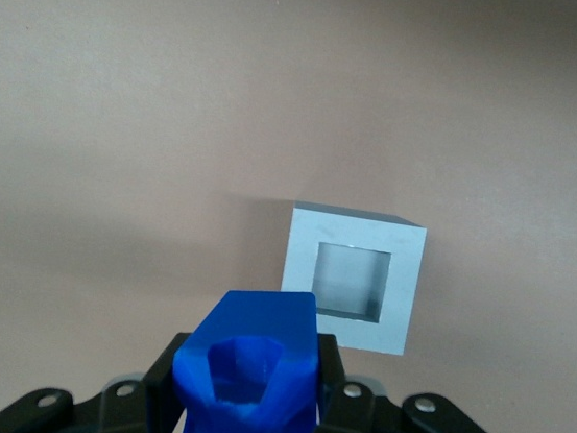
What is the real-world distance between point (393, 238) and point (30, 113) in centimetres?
31.3

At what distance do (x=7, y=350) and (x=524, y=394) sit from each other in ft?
1.52

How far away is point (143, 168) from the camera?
33.9 cm

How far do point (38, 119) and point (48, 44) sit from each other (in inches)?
2.48

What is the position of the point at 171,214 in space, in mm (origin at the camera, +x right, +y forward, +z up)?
(-100, 344, 2)

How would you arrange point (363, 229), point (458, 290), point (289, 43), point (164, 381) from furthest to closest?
point (458, 290) → point (289, 43) → point (363, 229) → point (164, 381)

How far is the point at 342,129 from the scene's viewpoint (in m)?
0.34

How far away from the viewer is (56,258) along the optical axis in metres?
0.35

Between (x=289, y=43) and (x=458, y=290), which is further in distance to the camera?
(x=458, y=290)

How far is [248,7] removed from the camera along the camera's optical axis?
324 millimetres

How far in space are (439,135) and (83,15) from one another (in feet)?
1.02

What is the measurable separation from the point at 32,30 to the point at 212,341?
1.096ft

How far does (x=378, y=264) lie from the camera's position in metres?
0.28

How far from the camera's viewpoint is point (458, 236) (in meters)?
0.34

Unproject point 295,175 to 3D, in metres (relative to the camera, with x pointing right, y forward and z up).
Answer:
(0.006, 0.340, 0.035)

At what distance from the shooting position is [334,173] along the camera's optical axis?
0.34m

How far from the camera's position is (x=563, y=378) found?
1.180 ft

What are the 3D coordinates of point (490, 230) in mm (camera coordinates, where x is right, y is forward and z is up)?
(174, 345, -12)

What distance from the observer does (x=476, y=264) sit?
34.8 cm

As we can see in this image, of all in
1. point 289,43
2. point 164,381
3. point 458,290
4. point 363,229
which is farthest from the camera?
point 458,290

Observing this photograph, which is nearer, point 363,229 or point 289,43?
point 363,229

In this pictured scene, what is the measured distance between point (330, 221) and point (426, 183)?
120mm
